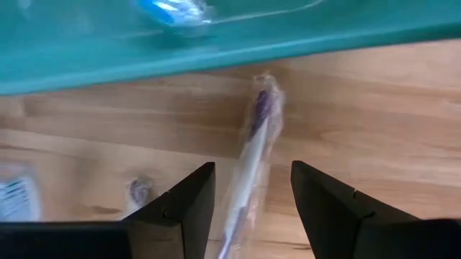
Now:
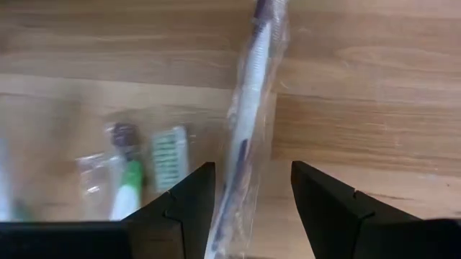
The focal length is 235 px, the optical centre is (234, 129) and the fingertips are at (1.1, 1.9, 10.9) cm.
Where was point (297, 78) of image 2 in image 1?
[287, 152]
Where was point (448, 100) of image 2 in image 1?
[407, 175]
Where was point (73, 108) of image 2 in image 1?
[93, 165]
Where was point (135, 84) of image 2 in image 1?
[149, 149]
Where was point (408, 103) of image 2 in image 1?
[377, 177]
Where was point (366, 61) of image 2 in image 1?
[345, 143]
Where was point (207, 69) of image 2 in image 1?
[211, 141]
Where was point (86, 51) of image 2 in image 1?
[104, 119]
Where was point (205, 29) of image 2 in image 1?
[209, 109]
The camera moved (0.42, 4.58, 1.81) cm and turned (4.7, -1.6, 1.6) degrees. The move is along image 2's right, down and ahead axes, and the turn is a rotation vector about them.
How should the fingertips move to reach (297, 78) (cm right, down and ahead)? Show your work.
Match in image 1: (287, 152)
Lens distortion: small
Without the rotation = (287, 152) rotated by (-4.7, 1.6, -1.6) degrees = (295, 170)
Shift in y = 170 - 78 = 92 px
Pixels from centre = 170 - 129 = 41 px
Depth = (focal length · move down - pixels from centre · move ahead) / shift = (235 · 4.58 - 41 · 1.81) / 92 = (1076.3 - 74.21) / 92 = 1002.09 / 92 = 10.9 cm
Right of the camera = (x - centre x) · depth / focal length = (297 - 234) · 10.9 / 235 = 2.9 cm
Down from the camera = (y - centre y) · depth / focal length = (78 - 129) · 10.9 / 235 = -2.4 cm
From the fingertips = (right, down, depth) - fingertips = (2.9, -2.4, 10.9) - (1.1, 1.9, 10.9) = (1.8, -4.3, 0.0) cm
Between the fingers? no
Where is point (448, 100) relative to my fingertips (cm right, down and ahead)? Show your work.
Match in image 1: (407, 175)
Lens distortion: small
Without the rotation = (407, 175) rotated by (-4.7, 1.6, -1.6) degrees = (422, 191)
Shift in y = 191 - 100 = 91 px
Pixels from centre = 191 - 129 = 62 px
Depth = (focal length · move down - pixels from centre · move ahead) / shift = (235 · 4.58 - 62 · 1.81) / 91 = (1076.3 - 112.22) / 91 = 964.08 / 91 = 10.6 cm
Right of the camera = (x - centre x) · depth / focal length = (448 - 234) · 10.6 / 235 = 9.7 cm
Down from the camera = (y - centre y) · depth / focal length = (100 - 129) · 10.6 / 235 = -1.3 cm
From the fingertips = (right, down, depth) - fingertips = (9.7, -1.3, 10.6) - (1.1, 1.9, 10.9) = (8.6, -3.2, -0.3) cm
Between the fingers? no
